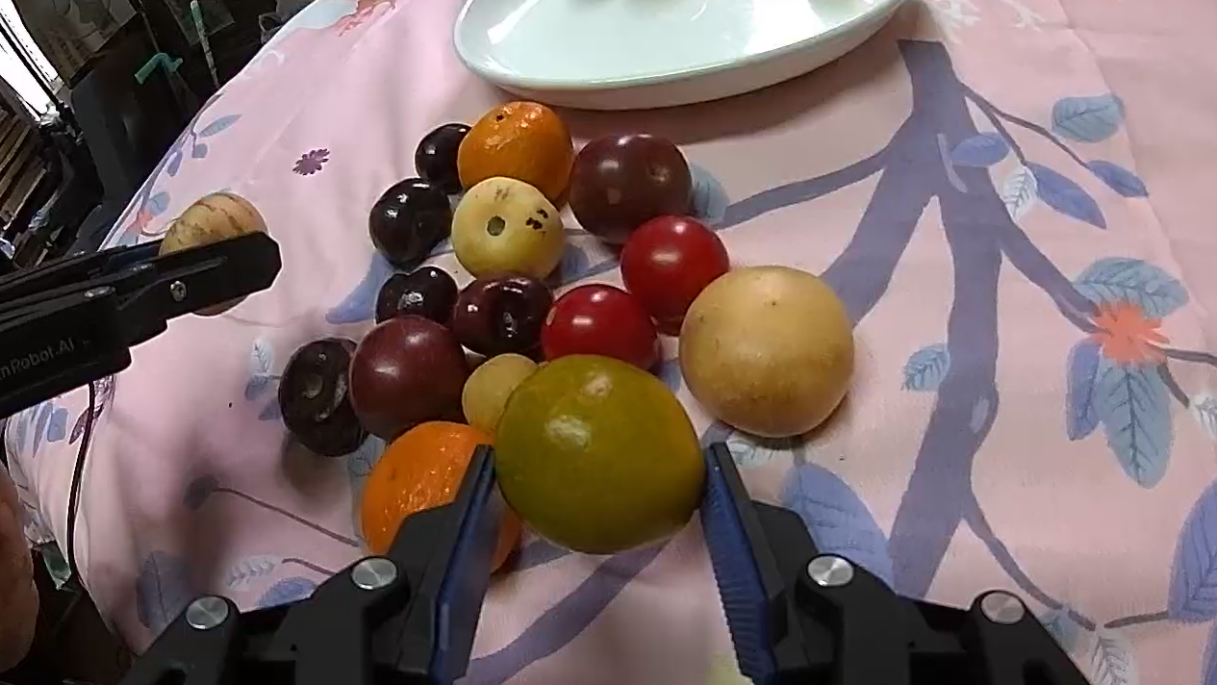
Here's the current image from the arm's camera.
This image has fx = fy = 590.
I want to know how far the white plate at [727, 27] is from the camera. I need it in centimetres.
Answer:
26.8
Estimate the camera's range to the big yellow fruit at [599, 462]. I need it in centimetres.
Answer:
9.8
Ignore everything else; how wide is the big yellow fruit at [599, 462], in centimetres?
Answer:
3.7
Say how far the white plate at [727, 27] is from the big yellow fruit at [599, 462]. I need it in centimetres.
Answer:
24.7
